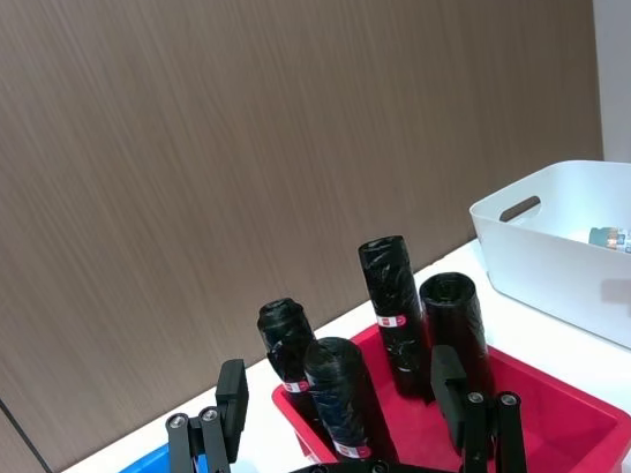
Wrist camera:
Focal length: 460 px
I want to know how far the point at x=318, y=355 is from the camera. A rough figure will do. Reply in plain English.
It's 12 inches away.
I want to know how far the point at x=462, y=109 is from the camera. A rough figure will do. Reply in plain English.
It's 27 inches away.
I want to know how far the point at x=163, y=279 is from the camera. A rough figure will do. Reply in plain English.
It's 21 inches away.
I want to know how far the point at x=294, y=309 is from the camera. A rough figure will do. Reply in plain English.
It's 15 inches away.
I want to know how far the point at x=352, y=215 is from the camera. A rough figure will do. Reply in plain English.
It's 25 inches away.
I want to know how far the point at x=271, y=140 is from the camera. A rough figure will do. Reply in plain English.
It's 22 inches away.
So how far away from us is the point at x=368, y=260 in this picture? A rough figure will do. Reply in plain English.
About 17 inches from the camera.
